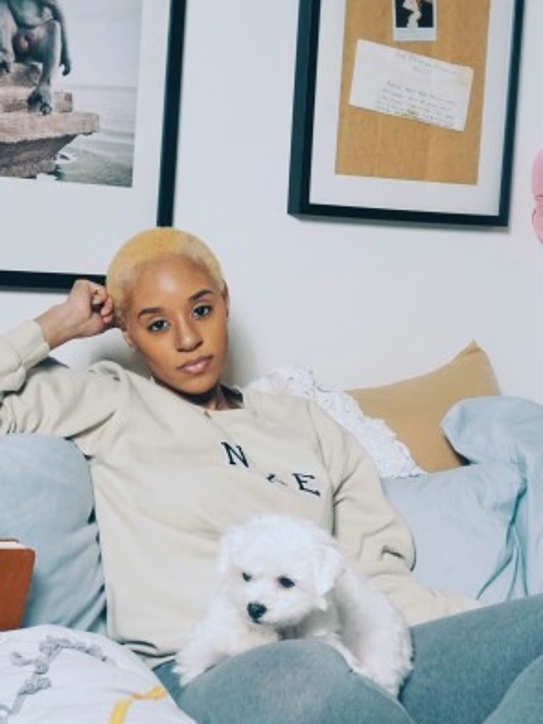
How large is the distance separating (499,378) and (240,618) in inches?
50.4

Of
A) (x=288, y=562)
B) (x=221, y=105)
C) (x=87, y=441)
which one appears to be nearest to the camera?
(x=288, y=562)

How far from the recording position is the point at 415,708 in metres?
1.82

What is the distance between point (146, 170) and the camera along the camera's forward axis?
7.62 ft

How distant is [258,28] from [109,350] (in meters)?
0.66

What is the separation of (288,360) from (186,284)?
1.69ft

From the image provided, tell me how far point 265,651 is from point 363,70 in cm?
133

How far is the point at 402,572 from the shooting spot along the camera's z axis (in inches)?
83.4

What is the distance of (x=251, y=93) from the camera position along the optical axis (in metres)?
2.45

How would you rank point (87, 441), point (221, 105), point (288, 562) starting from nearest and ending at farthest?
point (288, 562) < point (87, 441) < point (221, 105)

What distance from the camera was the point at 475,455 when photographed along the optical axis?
2.37 m

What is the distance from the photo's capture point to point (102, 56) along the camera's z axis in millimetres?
2262

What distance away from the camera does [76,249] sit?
2277mm

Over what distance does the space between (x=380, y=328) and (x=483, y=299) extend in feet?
0.92

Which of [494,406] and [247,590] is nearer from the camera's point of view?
[247,590]

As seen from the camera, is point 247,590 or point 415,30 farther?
point 415,30

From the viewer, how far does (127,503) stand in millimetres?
1950

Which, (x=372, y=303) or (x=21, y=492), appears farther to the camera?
(x=372, y=303)

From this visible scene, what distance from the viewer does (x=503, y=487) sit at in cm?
228

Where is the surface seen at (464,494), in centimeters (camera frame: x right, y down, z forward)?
(33, 23, 225)

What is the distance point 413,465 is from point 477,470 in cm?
11

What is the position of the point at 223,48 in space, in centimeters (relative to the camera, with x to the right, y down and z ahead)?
(-9, -57, 241)

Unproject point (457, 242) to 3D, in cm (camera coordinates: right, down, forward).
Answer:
(39, -25, 276)
